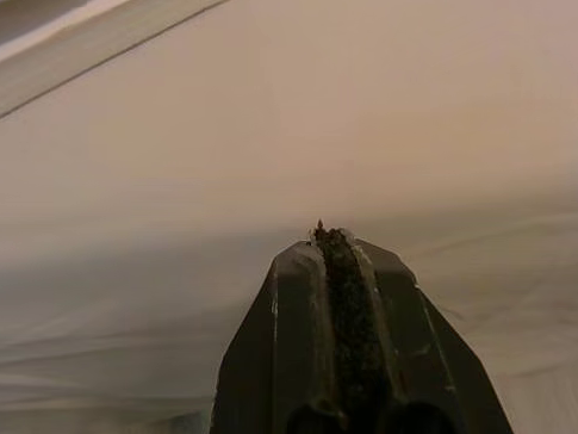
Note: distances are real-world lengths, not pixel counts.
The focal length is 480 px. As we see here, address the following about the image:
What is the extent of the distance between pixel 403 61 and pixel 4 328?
141 mm

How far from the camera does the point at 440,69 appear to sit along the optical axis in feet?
0.419

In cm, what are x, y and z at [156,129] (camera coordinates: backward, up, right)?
(-12.8, 2.3, -3.5)

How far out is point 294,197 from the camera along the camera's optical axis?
118 mm

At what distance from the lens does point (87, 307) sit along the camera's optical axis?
5.57 inches

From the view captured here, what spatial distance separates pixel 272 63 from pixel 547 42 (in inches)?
2.91

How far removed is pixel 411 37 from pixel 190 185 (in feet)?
0.238

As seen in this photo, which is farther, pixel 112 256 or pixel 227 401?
pixel 112 256

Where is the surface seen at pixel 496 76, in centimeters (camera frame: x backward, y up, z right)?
(-12.6, 3.6, 5.4)

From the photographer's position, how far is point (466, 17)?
0.135 m

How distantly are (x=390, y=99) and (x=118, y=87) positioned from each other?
0.244ft

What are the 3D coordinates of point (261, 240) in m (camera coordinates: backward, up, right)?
(-0.122, -0.006, -0.007)

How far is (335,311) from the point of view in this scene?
0.240 feet

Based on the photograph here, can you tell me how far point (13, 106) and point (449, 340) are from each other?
0.427 ft

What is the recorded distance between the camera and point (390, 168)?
0.387ft

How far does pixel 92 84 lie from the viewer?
134 mm

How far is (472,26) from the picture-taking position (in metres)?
0.133

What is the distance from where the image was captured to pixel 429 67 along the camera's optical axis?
128mm

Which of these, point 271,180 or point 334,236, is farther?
point 271,180

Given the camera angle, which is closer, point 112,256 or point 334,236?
point 334,236

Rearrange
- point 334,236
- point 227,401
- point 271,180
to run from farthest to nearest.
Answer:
point 271,180 > point 334,236 > point 227,401

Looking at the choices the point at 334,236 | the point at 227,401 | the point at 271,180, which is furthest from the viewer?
the point at 271,180

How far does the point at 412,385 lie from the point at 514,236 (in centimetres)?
8.9
